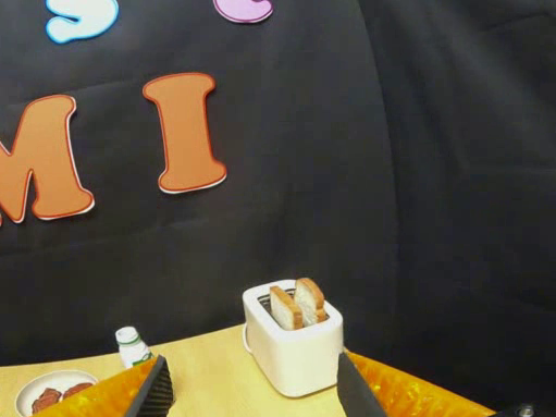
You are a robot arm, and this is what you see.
**Question:** Which one's nearer, the point at (x=336, y=276) or the point at (x=147, y=129)?
**Answer:** point at (x=147, y=129)

**Question:** Is the point at (x=455, y=171) or is the point at (x=176, y=359) the farther one from the camera?
**Answer:** point at (x=455, y=171)

**Question:** How far is the point at (x=176, y=359) located from the point at (x=147, y=129), in centimeters? Round it. Leave out the unit.
**Answer:** 59

**Question:** Give me the range from the camera to the point at (x=432, y=58). (Unit: centimeters) Round it. Leave out the unit.
**Answer:** 77

